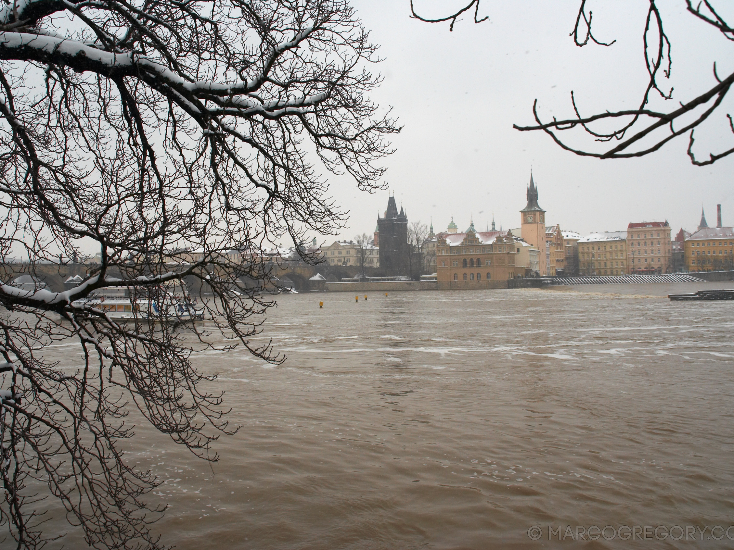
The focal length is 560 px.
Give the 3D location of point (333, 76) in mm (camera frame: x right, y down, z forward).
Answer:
(-354, -2065, 5761)

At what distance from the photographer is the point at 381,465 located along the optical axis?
7779 mm

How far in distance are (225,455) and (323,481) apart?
1.83 m

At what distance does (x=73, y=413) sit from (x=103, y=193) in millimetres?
1908

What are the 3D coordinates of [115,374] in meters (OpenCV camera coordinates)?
(-6.86, 2.71, 14.90)

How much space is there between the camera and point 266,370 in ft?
50.9

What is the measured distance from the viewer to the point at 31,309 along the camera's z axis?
4674mm

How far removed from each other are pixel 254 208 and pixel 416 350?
14171 mm

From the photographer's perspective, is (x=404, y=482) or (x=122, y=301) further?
(x=122, y=301)

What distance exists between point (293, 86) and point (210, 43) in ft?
2.90

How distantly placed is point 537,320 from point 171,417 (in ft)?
84.9

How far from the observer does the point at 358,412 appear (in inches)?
420

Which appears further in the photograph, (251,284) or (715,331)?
(251,284)

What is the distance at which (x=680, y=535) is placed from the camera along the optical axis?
591 centimetres

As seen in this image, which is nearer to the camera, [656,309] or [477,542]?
[477,542]

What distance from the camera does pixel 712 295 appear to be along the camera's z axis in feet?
131

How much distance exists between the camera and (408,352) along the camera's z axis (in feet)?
60.7

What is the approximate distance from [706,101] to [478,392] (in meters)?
11.0

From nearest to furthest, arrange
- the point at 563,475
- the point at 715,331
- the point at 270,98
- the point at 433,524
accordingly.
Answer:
the point at 270,98 → the point at 433,524 → the point at 563,475 → the point at 715,331

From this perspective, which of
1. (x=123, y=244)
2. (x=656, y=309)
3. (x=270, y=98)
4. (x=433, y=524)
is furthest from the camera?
(x=656, y=309)

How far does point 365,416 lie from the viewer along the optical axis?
10.4 m

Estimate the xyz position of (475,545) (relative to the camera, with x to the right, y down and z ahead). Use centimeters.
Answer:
(112, 281, 579)

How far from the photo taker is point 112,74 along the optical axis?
4.24 metres
